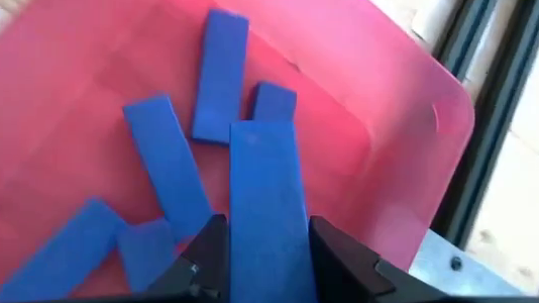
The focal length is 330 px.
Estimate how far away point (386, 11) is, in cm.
24.5
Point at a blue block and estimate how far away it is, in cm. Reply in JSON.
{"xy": [273, 302], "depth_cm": 8.4}
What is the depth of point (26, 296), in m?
0.15
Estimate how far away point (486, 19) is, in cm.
25.8
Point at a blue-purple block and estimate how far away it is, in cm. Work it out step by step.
Pixel: (74, 254)
Opposite edges: (42, 248), (78, 285)
Apparent span = sqrt((78 - 42)**2 + (285 - 248)**2) = 52 px
Actual span ~ 2.4 cm
Distance = focal length * actual span / apparent span = 330 * 2.4 / 52 = 15.2 cm
